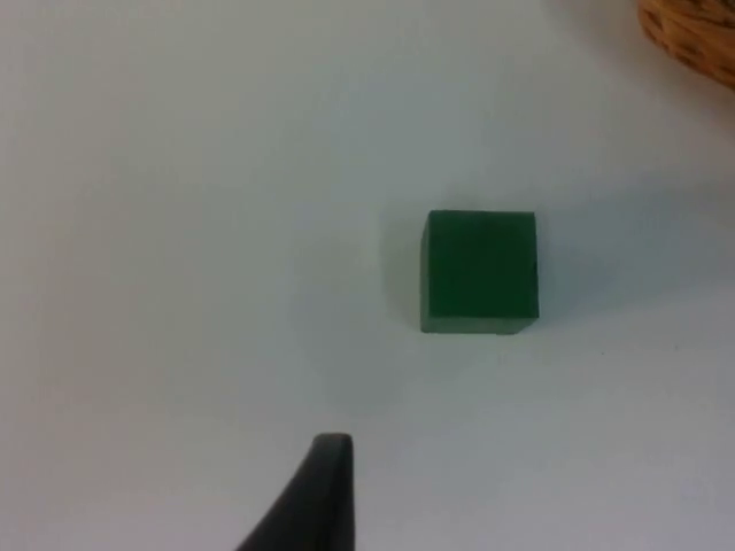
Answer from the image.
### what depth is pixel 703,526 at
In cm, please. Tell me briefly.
The z-distance from the camera to pixel 703,526 is 33.6 cm.

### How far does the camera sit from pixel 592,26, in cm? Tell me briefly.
The z-distance from the camera to pixel 592,26 is 39.8 cm.

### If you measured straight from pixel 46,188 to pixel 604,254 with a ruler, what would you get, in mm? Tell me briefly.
As the crow flies, pixel 46,188 to pixel 604,254 is 295 mm.

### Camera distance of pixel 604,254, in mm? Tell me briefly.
The estimated depth of pixel 604,254 from the camera is 367 mm.

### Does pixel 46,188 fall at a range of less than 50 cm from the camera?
yes

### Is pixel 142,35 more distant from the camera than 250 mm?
yes

